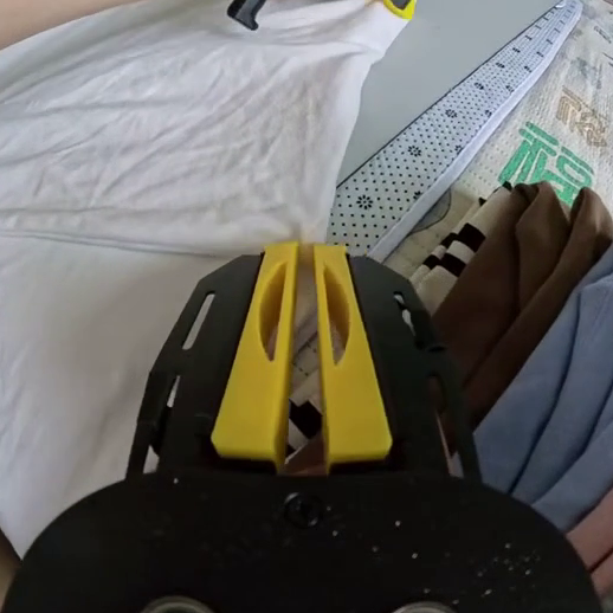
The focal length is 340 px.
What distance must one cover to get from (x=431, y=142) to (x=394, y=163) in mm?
55

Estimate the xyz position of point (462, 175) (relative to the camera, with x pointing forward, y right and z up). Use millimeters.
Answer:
(290, 153, 123)

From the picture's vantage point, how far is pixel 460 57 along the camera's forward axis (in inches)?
12.96

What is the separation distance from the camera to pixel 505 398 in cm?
16.9

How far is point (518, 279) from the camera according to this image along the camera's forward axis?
0.680 feet

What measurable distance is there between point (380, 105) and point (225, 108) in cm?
15.4

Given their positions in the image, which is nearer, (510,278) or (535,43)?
(510,278)

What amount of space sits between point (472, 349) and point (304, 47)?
32.5 cm

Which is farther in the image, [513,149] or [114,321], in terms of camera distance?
[513,149]

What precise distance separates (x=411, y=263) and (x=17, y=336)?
33.2 centimetres

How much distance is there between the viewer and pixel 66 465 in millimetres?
198

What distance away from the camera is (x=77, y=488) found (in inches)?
7.69

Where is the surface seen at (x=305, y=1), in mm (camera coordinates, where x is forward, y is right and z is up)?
(313, 1, 381)

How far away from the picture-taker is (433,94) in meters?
0.306

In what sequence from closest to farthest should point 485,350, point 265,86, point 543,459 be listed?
1. point 543,459
2. point 485,350
3. point 265,86

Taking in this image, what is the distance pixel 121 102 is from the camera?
27.1 centimetres

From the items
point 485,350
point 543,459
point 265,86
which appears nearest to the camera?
point 543,459

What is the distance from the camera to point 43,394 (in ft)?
0.682

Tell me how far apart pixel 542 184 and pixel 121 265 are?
33.5 centimetres

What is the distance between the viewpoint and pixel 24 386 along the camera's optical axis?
20.8 cm

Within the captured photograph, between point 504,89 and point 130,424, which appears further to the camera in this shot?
point 504,89

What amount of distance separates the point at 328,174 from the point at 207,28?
272 millimetres

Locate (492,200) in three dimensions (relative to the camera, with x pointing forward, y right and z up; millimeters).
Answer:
(245, 156, 83)
